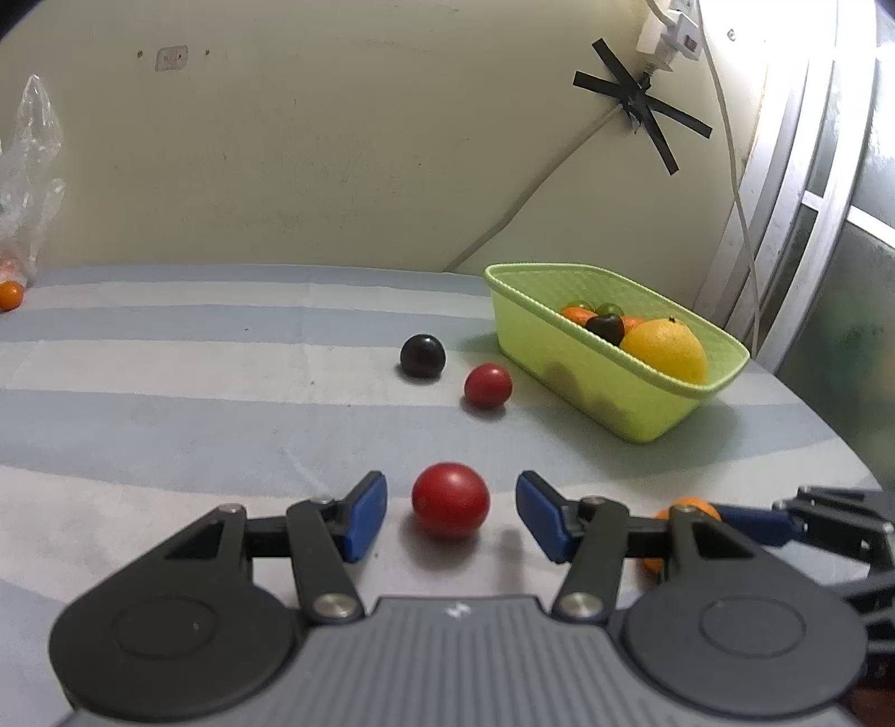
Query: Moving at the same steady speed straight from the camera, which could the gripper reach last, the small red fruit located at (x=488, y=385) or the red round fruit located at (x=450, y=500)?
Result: the small red fruit
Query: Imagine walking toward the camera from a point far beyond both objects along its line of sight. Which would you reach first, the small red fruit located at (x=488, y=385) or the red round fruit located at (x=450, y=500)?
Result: the small red fruit
